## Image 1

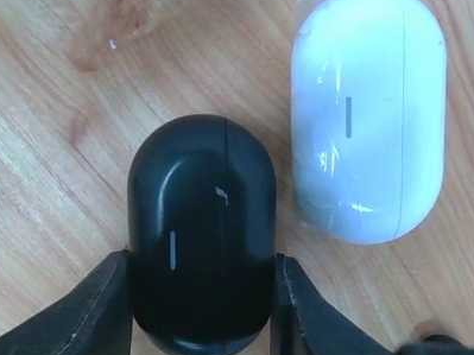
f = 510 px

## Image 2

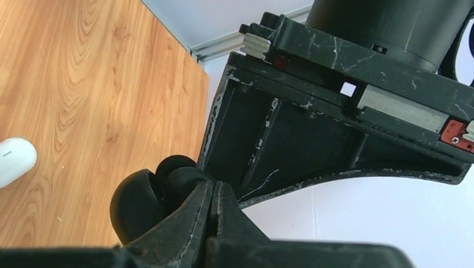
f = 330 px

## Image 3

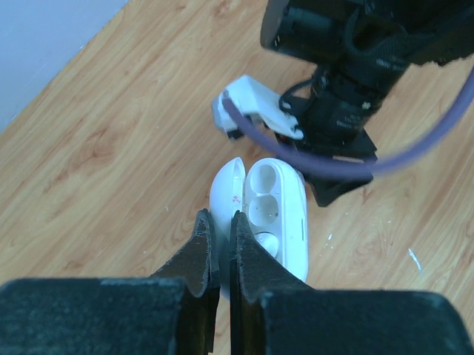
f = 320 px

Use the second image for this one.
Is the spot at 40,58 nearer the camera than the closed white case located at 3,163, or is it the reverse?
the closed white case located at 3,163
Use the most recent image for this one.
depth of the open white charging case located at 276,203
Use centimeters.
14.7 cm
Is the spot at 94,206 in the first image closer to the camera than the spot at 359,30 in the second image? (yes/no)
no
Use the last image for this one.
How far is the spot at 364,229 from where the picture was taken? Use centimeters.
41.6 cm
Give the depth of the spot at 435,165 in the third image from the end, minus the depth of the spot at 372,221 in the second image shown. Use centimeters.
-38.4 cm
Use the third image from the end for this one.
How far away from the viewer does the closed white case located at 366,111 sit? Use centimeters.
12.9 cm
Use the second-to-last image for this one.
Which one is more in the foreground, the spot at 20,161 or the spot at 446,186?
the spot at 20,161
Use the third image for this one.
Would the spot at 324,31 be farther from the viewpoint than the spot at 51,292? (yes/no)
yes
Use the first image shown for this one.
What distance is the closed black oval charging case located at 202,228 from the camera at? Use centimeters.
12.3 cm
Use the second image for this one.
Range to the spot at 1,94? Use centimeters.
35.9 cm
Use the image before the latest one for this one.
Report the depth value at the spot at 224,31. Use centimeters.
79.8 cm
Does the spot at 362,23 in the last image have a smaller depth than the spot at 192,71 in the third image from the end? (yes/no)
no
